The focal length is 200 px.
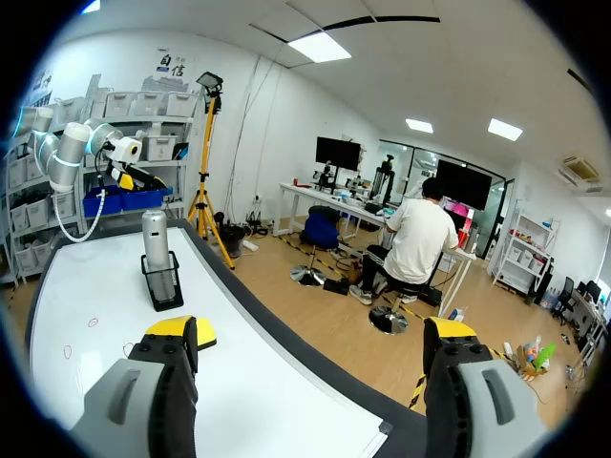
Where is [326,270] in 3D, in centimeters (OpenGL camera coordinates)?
(18.5, -41.3, -222.8)

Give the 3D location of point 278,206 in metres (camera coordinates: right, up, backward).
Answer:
(-0.438, 0.368, -2.701)

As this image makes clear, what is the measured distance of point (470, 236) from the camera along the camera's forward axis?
127.2cm

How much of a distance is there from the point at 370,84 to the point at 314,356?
3647 mm

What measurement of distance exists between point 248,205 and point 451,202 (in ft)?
8.884

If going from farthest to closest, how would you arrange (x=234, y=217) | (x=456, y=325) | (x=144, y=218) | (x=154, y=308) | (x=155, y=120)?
(x=234, y=217) → (x=155, y=120) → (x=154, y=308) → (x=144, y=218) → (x=456, y=325)

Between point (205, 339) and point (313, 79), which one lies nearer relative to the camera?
point (205, 339)

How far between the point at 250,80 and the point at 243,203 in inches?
73.25

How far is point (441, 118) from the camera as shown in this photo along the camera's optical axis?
281.3 cm

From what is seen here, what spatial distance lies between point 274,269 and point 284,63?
9.864 ft

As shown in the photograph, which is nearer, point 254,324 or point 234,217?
point 254,324

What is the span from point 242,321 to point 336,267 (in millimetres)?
2028

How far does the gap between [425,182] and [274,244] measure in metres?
1.885

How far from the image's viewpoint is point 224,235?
1968 mm

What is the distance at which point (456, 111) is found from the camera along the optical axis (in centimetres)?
221.5

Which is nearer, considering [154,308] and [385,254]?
[154,308]

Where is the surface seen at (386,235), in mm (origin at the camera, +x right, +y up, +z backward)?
(696, -14, -1763)

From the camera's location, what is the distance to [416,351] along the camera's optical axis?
1201mm

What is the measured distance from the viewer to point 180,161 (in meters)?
1.550

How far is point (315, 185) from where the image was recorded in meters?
2.843

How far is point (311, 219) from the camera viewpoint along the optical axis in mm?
1839

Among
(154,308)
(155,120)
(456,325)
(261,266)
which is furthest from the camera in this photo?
(261,266)

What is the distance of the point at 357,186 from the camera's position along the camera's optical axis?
2.836 m
